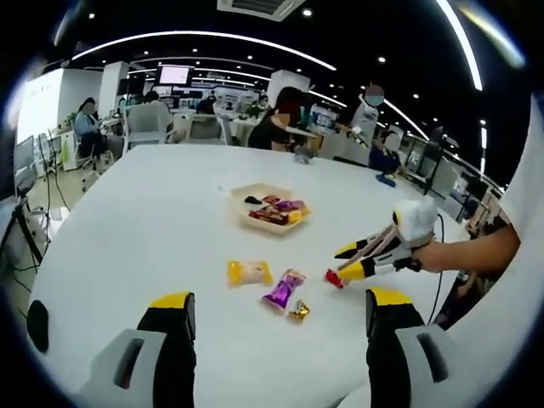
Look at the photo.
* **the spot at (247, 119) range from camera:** 2918 mm.
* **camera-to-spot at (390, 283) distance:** 330 mm.
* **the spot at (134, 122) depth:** 1191 mm.
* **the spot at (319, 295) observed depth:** 283 mm.
